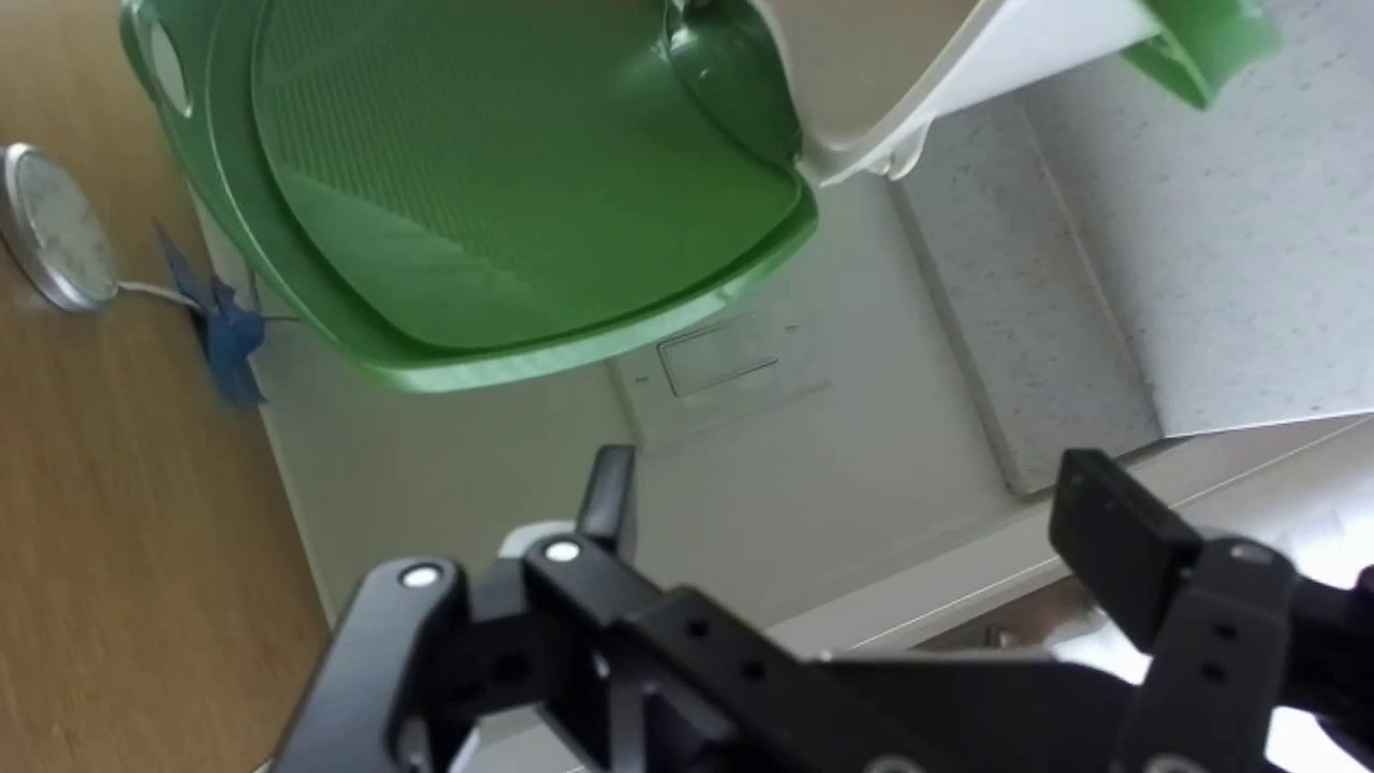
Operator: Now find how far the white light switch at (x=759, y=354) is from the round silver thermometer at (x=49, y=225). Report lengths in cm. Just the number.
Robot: 33.0
